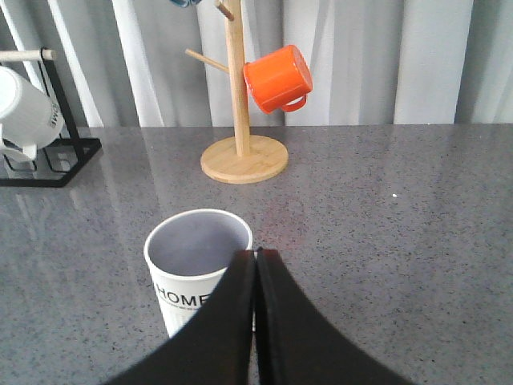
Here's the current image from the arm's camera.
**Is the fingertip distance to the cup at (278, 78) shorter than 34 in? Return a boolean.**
true

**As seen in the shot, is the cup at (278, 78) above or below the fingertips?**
above

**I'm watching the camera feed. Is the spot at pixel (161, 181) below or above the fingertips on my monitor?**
above

